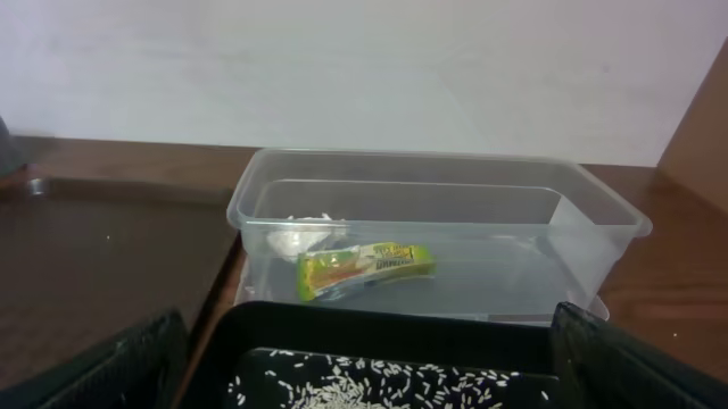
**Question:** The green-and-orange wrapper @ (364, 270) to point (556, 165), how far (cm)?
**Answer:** Estimated: 22.1cm.

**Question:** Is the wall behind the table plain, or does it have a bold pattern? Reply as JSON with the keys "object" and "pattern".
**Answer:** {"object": "wall", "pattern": "plain"}

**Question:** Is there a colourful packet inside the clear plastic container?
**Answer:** Yes, there is.

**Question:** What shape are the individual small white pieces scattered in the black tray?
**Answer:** Small and elongated, like grains

